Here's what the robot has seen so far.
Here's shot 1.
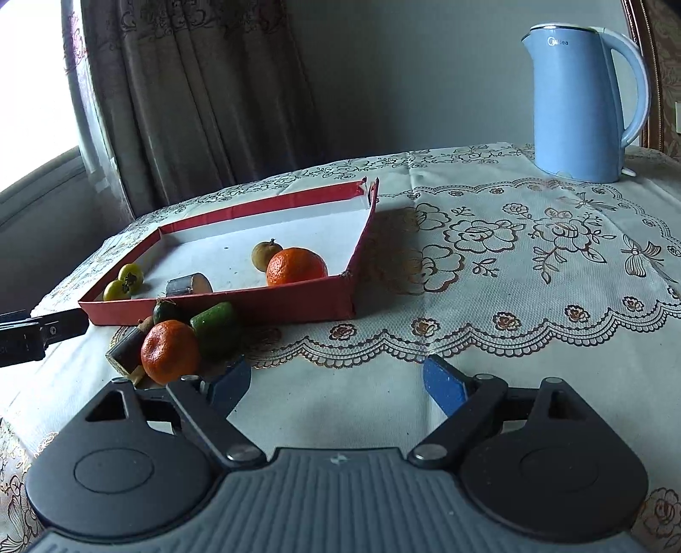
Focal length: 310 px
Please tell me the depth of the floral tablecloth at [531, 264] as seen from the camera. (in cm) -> 21.0 cm
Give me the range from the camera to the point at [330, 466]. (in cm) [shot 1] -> 5.3 cm
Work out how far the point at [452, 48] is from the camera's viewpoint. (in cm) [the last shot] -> 76.3 cm
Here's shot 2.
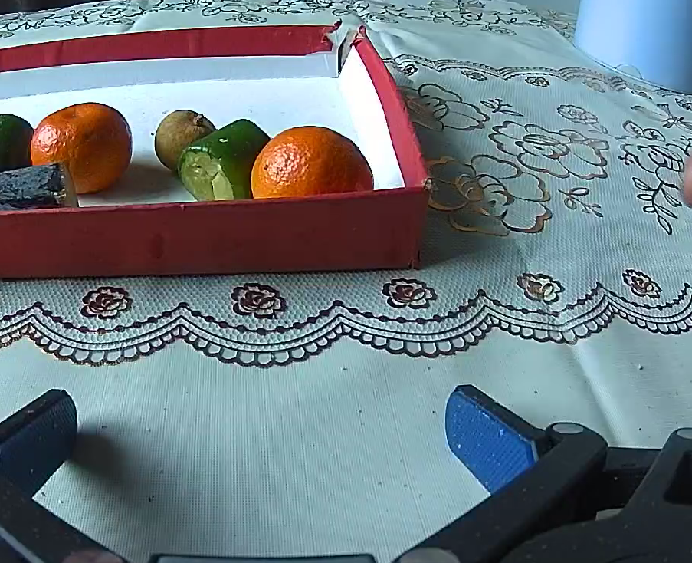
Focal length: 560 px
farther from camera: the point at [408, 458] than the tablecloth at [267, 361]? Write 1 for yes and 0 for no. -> 0
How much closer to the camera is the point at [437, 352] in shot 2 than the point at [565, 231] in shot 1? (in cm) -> 5.3 cm
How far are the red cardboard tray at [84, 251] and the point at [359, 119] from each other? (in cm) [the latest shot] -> 16.8 cm
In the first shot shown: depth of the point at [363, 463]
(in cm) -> 5.4 cm
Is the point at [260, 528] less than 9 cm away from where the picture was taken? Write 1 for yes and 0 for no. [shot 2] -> 0
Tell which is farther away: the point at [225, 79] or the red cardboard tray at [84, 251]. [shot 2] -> the point at [225, 79]
